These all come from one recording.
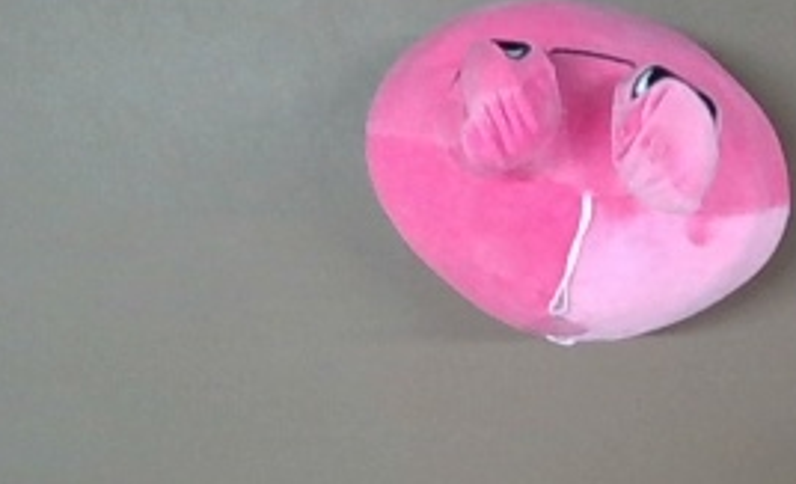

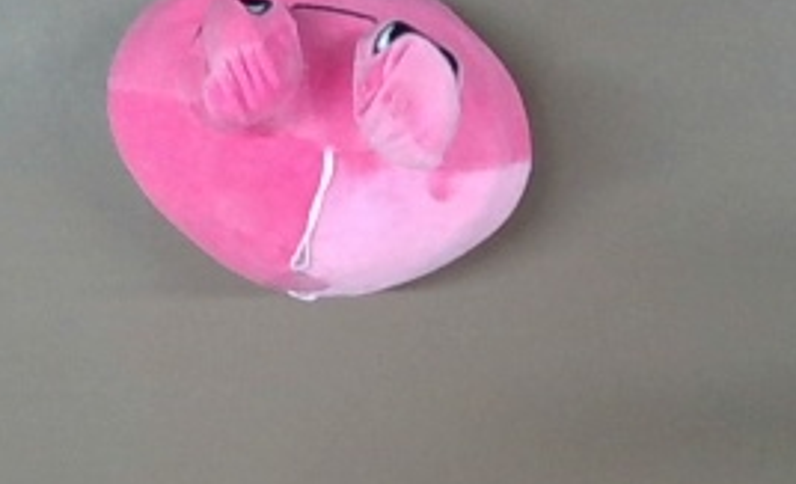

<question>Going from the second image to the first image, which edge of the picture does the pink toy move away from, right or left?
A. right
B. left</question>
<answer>B</answer>
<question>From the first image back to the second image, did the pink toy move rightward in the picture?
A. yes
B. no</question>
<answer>B</answer>
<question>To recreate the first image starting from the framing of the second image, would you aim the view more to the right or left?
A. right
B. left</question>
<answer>B</answer>
